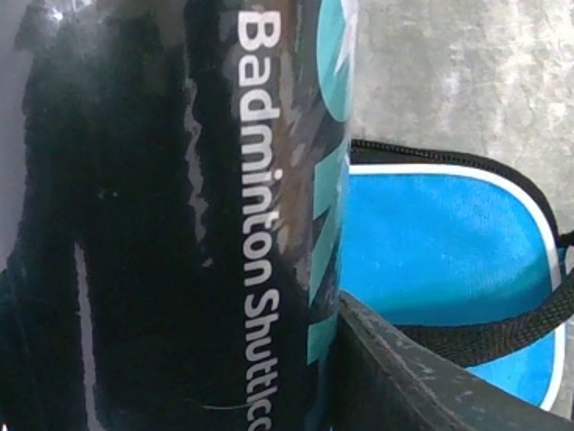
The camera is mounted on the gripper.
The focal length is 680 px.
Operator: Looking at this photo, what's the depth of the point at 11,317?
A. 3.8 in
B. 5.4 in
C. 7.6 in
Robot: A
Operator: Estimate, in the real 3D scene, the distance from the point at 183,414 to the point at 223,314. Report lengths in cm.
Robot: 1.9 cm
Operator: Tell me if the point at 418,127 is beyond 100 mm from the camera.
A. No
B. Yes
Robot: B
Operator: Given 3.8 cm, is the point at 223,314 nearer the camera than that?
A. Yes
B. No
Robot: B
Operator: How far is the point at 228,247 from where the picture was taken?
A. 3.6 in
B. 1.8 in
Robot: A
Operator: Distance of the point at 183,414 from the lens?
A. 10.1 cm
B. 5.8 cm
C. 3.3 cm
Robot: A
